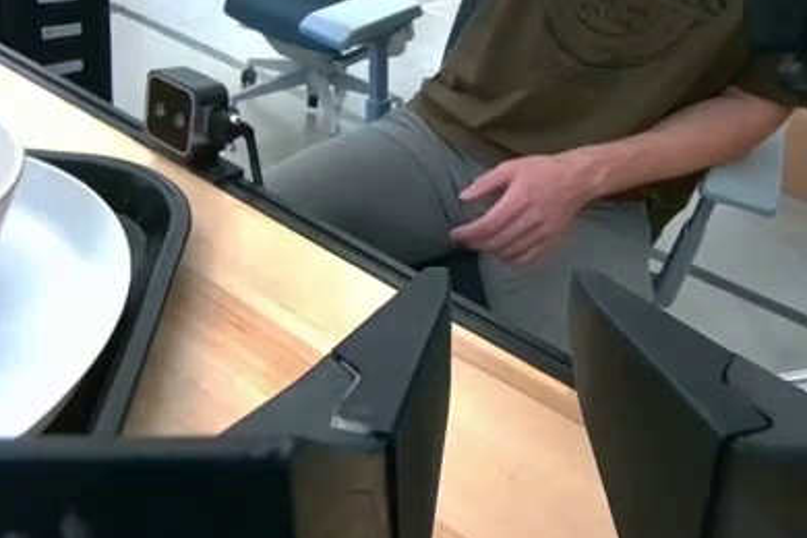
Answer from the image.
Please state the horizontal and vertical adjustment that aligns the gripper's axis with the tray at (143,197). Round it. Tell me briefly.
The gripper should go 0.18m left and 0.08m down.
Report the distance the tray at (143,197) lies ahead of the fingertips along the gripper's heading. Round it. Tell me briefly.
Still 0.24m.
